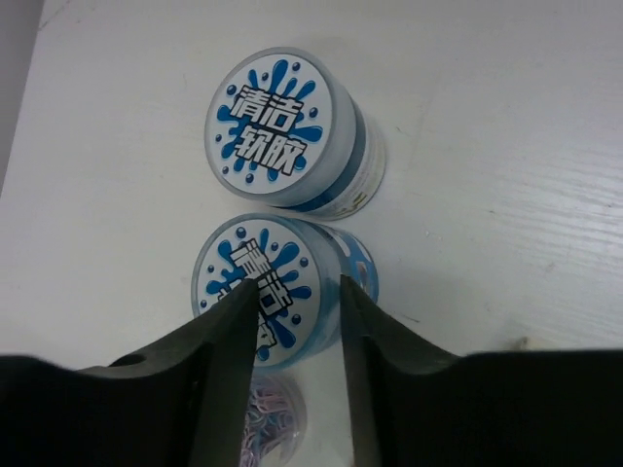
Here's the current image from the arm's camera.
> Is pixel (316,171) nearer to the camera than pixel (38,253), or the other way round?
pixel (316,171)
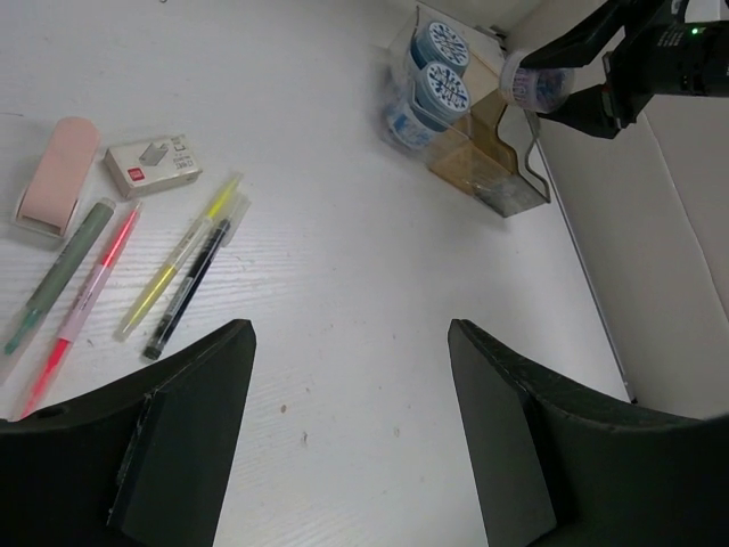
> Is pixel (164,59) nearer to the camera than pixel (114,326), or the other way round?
pixel (114,326)
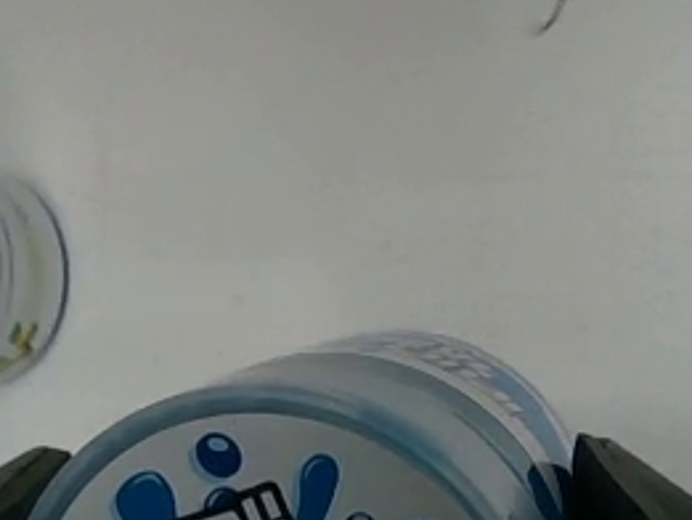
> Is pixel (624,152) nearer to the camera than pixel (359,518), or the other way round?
pixel (359,518)
